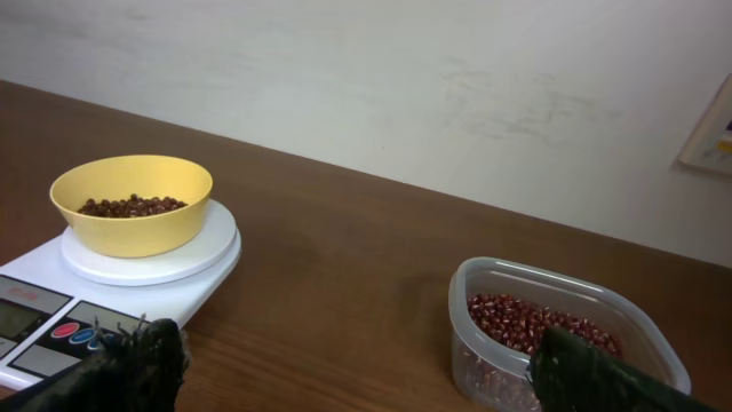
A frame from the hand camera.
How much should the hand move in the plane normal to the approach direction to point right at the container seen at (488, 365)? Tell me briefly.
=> 3.3 in to the right and 5.1 in down, roughly.
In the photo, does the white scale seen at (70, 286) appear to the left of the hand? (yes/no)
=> Yes.
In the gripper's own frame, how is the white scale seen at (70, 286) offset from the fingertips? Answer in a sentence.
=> Measured from the fingertips in the gripper frame, the white scale seen at (70, 286) lies 9.0 in to the left, 4.1 in down and 6.3 in forward.
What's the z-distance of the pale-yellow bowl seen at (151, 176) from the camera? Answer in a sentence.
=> Its depth is about 14.5 in.
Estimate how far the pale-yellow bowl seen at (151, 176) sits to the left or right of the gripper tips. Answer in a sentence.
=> I'd say 8.4 in to the left.
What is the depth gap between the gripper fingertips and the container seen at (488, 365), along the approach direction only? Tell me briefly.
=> 4.3 in from the fingertips.
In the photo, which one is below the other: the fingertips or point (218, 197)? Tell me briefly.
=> The fingertips appear below point (218, 197) in the photo.
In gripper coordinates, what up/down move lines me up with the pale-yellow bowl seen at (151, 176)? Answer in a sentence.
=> In gripper coordinates, the vertical correction needed to align with the pale-yellow bowl seen at (151, 176) is 2.2 in down.
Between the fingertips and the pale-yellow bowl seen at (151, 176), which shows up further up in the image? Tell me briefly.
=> In the image, the pale-yellow bowl seen at (151, 176) appears further up.
